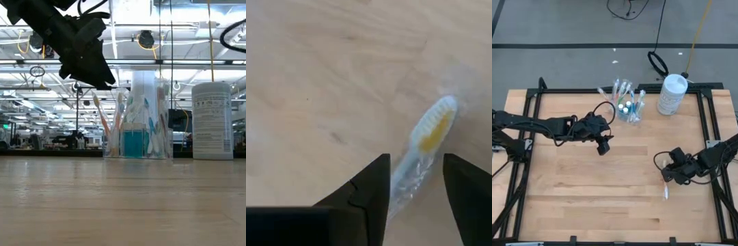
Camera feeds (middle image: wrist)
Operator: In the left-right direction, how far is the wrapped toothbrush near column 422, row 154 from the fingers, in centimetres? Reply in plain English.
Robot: The left/right gap between the gripper fingers and the wrapped toothbrush near column 422, row 154 measures 0.4 cm to the right.
